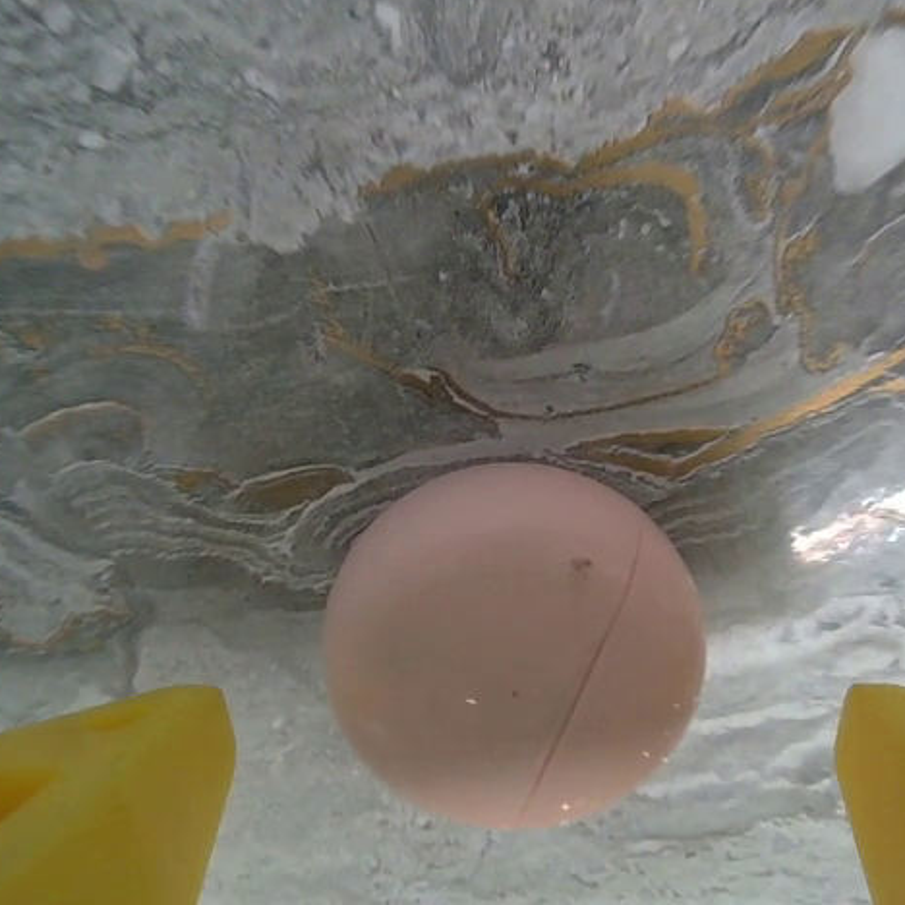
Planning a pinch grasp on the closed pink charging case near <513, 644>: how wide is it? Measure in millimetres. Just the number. 48
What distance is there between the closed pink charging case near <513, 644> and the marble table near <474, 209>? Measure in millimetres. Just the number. 54
